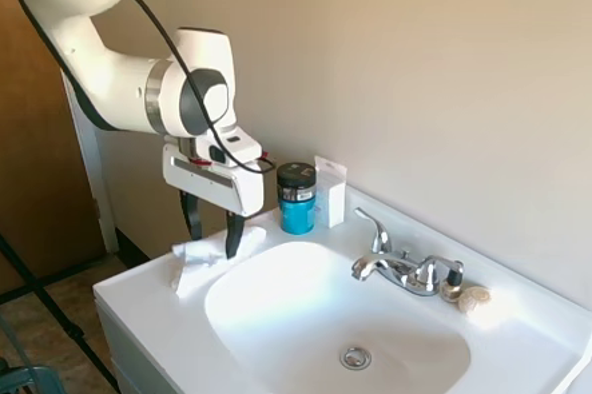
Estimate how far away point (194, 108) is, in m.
0.649
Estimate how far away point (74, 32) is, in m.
0.577
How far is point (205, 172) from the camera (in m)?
0.810
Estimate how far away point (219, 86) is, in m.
0.684
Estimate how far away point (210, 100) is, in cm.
67.0
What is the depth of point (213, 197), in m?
0.814
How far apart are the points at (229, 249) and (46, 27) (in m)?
0.404
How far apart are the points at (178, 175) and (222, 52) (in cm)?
22.4
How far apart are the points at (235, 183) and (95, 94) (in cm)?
21.3
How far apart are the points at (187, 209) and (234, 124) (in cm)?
18.2
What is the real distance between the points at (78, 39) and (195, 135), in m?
0.167
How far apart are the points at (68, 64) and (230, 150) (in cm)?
22.3
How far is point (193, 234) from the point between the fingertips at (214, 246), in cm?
4.4
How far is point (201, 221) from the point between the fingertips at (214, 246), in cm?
5.1
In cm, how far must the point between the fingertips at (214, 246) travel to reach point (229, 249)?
5.3
